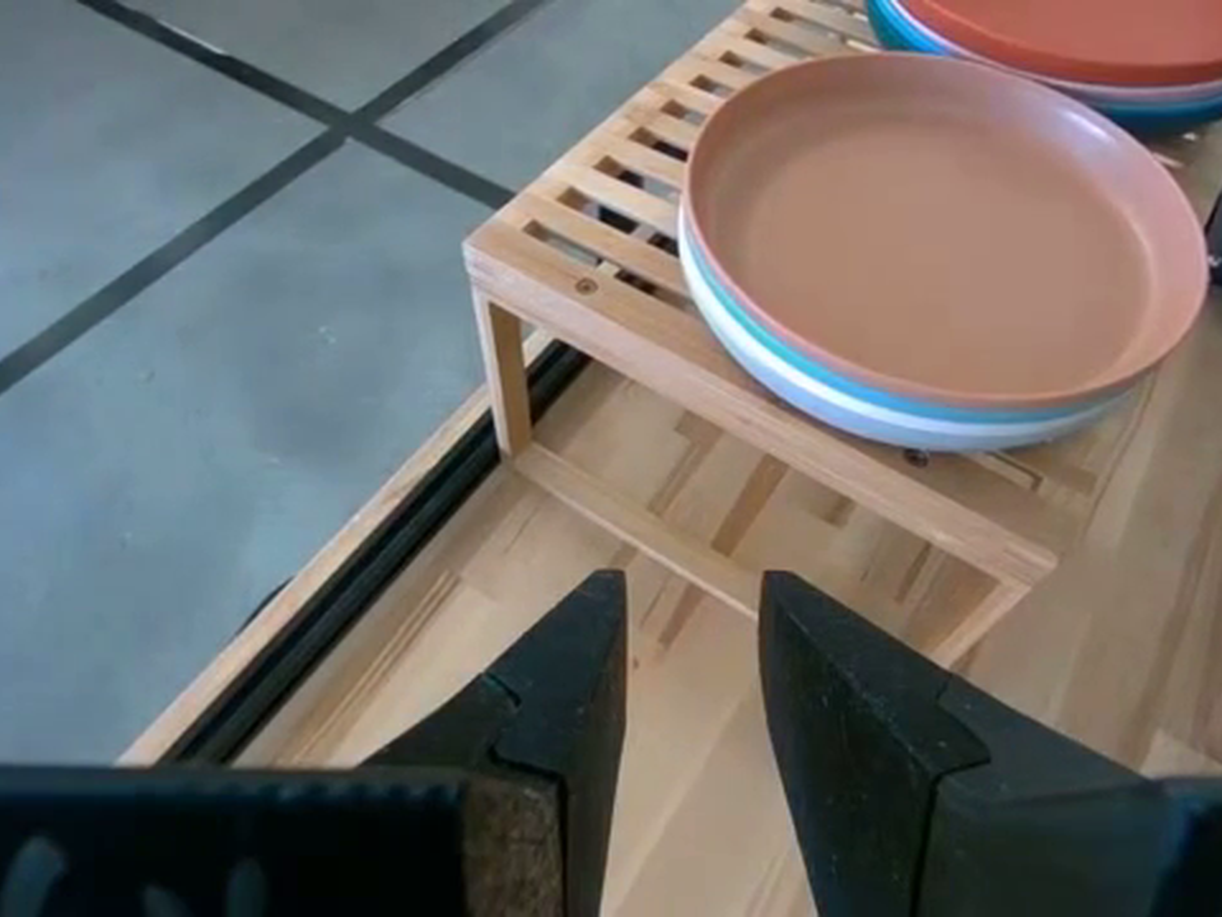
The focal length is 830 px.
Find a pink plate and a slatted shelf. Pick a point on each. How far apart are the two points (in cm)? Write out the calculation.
Pink plate: pixel (945, 243), depth ≈ 31.6 cm
Slatted shelf: pixel (602, 217), depth ≈ 36.2 cm
Difference in the image plane ≈ 13.6 cm
Depth difference = 36.2 − 31.6 = 4.6 cm
Distance = √(difference in the image plane² + depth difference²) = √(13.6² + 4.6²) = 14.4 cm
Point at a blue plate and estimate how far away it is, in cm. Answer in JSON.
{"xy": [831, 383], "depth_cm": 26.2}
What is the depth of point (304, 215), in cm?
186.8
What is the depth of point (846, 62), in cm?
34.6
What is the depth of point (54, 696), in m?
1.238
